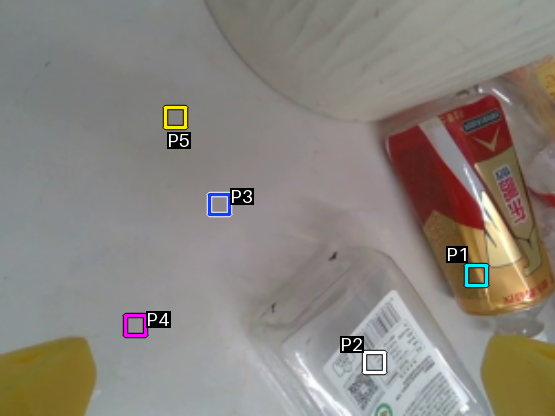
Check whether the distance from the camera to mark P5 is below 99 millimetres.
no
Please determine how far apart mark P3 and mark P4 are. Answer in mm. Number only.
81
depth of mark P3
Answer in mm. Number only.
234
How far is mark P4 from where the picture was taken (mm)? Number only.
207
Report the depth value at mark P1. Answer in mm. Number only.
252
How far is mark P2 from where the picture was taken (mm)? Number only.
205
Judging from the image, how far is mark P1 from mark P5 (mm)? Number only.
214
